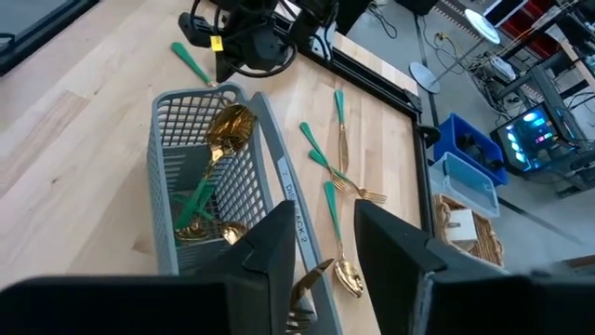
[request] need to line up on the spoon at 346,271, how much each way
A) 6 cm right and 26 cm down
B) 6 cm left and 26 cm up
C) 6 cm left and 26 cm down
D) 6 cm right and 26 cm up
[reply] A) 6 cm right and 26 cm down
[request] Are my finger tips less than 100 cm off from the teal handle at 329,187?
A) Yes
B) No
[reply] A) Yes
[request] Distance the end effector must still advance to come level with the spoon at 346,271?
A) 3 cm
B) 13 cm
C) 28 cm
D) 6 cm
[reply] C) 28 cm
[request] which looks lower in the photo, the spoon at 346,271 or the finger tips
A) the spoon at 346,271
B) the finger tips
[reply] A) the spoon at 346,271
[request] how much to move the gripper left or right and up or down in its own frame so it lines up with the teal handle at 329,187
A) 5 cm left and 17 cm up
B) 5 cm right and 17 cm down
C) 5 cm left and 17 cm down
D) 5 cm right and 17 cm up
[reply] B) 5 cm right and 17 cm down
